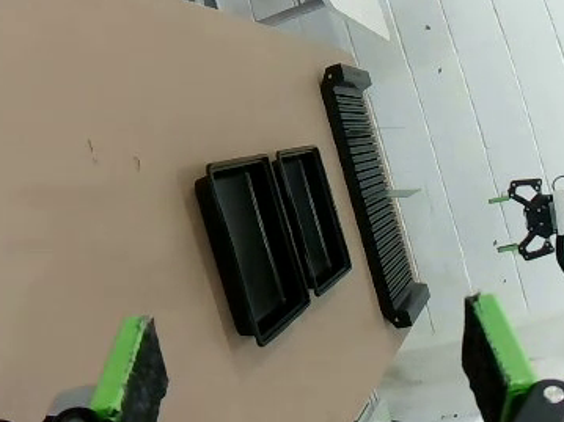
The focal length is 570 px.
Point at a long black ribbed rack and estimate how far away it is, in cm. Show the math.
Position in the image: (401, 295)
Edge pixels: (339, 64), (411, 324)
Size in pixels = √((411 − 339)² + (324 − 64)²) = 270 px
True size ≈ 48.0 cm
Distance from the camera = focal length × true size / size in pixels = 570 × 48.0 / 270 = 101.3 cm
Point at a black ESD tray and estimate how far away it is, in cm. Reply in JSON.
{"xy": [238, 193], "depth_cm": 63.6}
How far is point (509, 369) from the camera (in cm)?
10.0
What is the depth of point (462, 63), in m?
2.04
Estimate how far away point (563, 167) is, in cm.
190.9
